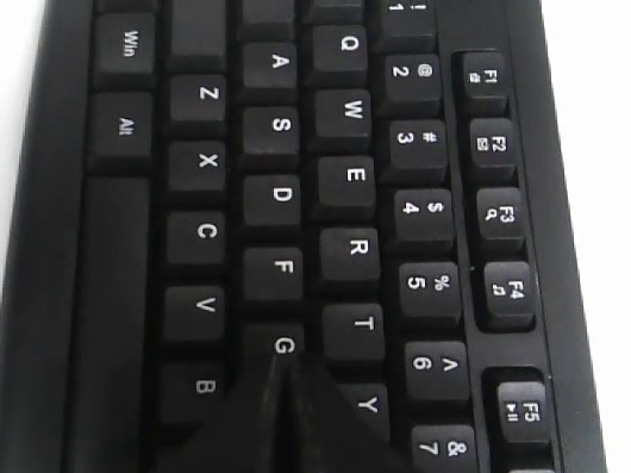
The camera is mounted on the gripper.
Looking down the gripper's axis, the fingertips are behind the keyboard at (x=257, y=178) by 4.7 centimeters.
Aiming the tool tip at the keyboard without moving forward requires 0.6 centimeters left and 4.1 centimeters up.
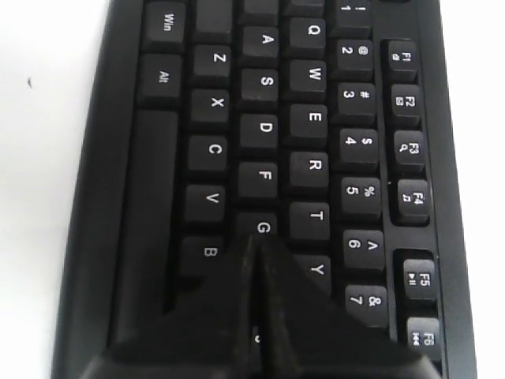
Looking down the gripper's axis, the fingertips are behind the keyboard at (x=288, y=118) by 4.6 centimeters.
Aiming the tool tip at the keyboard without moving forward requires 1.3 centimeters right and 4.1 centimeters up.
